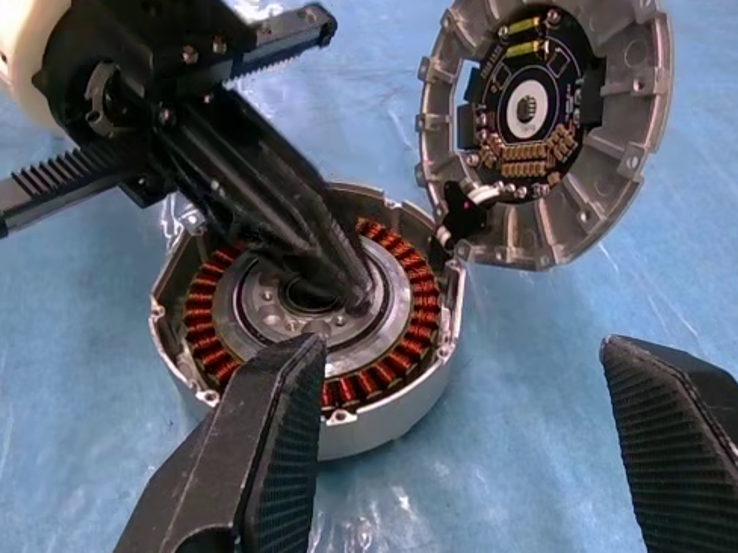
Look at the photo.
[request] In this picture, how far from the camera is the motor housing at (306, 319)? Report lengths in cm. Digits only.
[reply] 18
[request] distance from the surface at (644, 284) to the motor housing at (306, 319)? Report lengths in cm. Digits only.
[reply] 13
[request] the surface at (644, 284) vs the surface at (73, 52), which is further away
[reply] surface at (644, 284)
